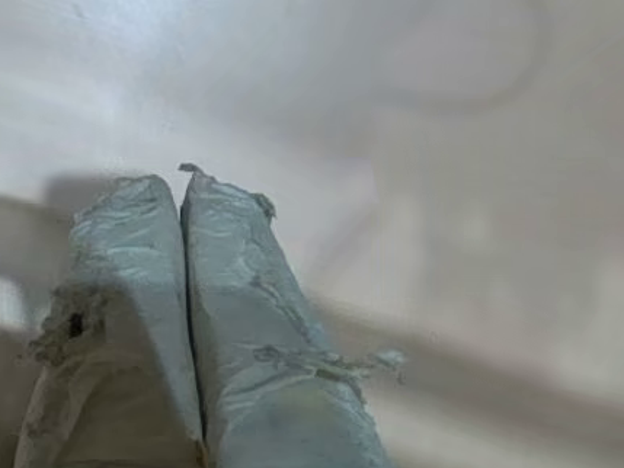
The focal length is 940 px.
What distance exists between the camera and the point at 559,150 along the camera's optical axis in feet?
1.392

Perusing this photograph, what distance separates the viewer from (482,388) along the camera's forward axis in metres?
0.430

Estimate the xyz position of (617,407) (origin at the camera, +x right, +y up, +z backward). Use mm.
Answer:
(129, -77, -445)

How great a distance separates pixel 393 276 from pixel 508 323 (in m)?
0.055

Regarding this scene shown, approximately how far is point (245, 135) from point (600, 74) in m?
0.148

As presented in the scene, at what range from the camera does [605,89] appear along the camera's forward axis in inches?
16.71

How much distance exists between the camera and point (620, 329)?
0.442 meters

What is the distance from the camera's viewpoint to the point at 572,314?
43.6 centimetres

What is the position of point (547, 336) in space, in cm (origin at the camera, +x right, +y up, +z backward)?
(9.8, -4.5, -43.5)

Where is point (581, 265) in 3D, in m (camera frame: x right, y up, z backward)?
(0.110, -0.014, -0.434)

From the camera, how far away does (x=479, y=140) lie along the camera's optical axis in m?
0.417

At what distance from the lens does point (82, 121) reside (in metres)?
0.381

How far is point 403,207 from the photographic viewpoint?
1.359ft

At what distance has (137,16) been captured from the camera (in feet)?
1.248

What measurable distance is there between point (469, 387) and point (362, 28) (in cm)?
16.0
